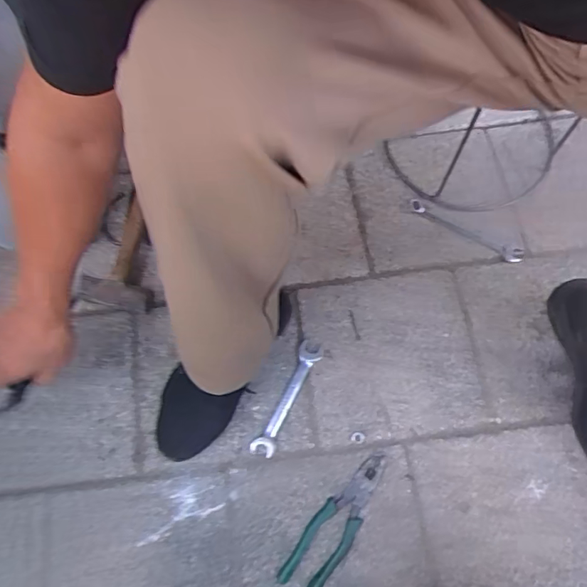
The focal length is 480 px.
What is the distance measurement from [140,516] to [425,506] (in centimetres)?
37.9

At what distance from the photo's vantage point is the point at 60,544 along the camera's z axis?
604mm

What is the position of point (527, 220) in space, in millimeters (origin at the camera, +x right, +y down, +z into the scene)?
(377, -117, 804)

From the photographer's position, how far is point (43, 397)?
26.03 inches

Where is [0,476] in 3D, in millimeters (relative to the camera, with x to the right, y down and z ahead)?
(-396, 247, 633)

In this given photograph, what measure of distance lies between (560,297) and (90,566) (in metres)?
0.715

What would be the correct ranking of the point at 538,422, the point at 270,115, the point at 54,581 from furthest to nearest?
the point at 538,422, the point at 54,581, the point at 270,115

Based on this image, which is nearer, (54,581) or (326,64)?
(326,64)

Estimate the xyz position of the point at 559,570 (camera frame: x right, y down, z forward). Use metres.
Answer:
(0.334, 0.349, 0.619)

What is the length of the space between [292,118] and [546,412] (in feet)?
2.004

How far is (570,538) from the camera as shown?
63.4 centimetres

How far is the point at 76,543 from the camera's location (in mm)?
607

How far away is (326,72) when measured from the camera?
0.926 feet

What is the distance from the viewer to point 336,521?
2.069 feet

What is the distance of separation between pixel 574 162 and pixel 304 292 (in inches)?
19.99

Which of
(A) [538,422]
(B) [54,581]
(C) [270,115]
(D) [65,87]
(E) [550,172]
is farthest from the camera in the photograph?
(E) [550,172]

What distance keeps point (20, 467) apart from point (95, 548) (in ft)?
0.502

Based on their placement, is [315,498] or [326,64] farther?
[315,498]

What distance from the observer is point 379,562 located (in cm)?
61.9

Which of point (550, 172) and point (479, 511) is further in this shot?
point (550, 172)

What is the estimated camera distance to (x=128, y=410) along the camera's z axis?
0.672 meters

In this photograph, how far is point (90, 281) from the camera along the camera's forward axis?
704mm

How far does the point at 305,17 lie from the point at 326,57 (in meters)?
0.023
